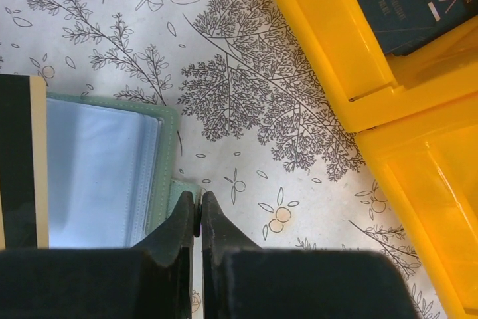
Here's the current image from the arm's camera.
forward gap from the fingertips along the tool axis to the dark card located at (421, 20) - 8.1cm.
the dark card located at (421, 20) L/R of the gripper - Right.
